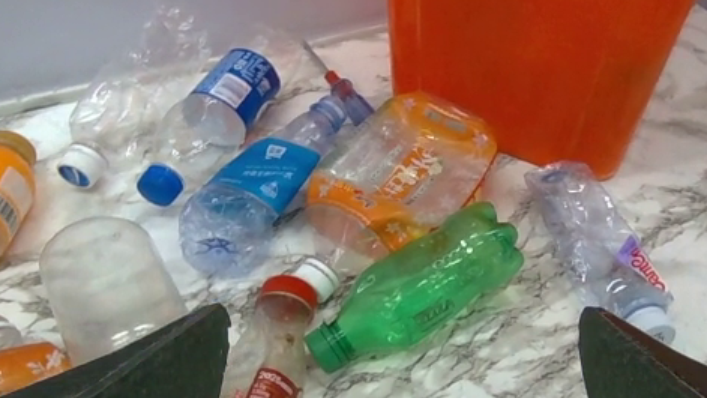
In standard image pixel coordinates, would the check x(the green bottle located at column 410, row 292) > x(the blue-capped bottle located at column 203, row 129) pass?
Yes
Is the horizontal gap from the blue-capped bottle located at column 203, row 129 to the right edge bigger than half the image width?
Yes
To crop the green cap located at column 326, row 343 out of the photo while keeping the blue-capped bottle located at column 203, row 129, which edge should you trim from: top or bottom?
Bottom
